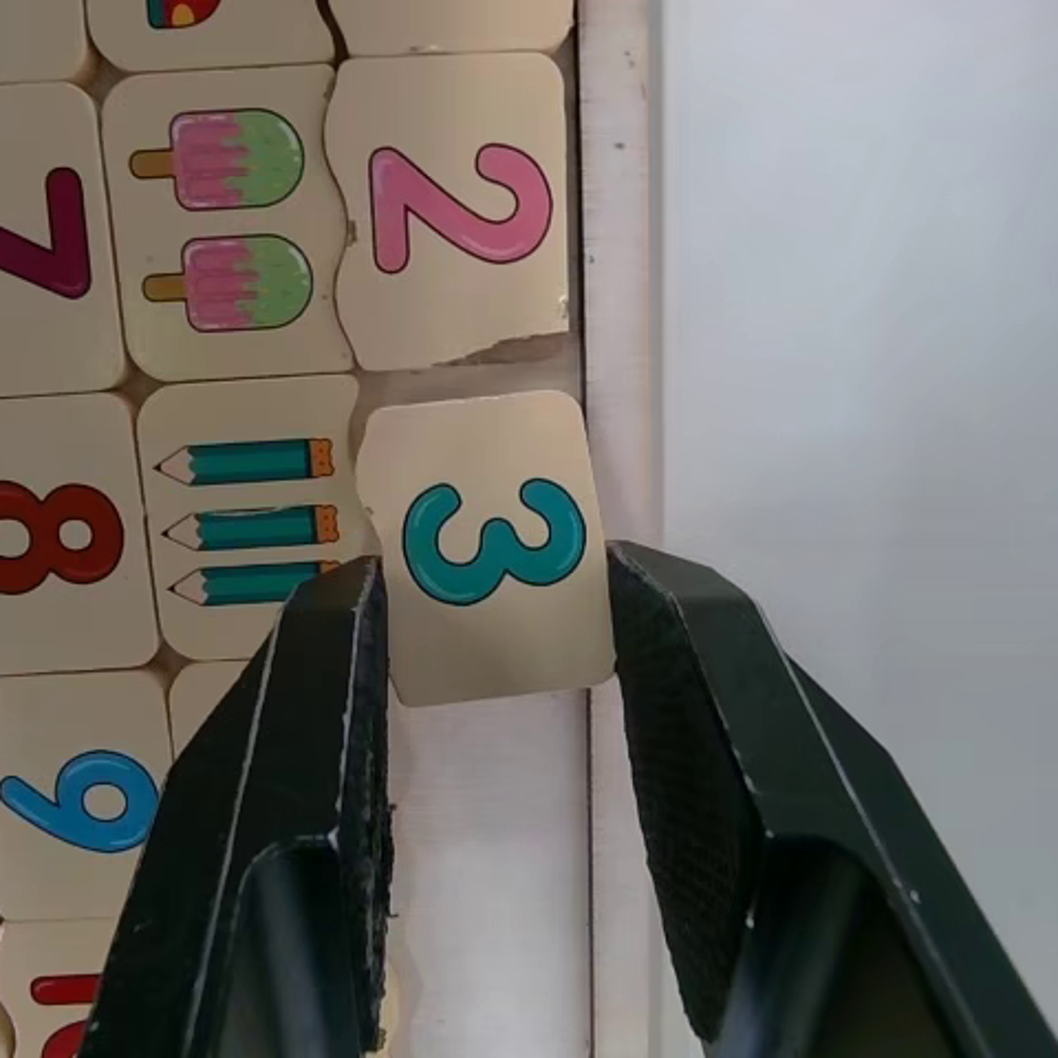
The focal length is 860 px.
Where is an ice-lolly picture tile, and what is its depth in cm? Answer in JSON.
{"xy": [450, 274], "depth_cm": 10.2}
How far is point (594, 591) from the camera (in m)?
0.10
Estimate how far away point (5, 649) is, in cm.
11.0
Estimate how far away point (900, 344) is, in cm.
10.8
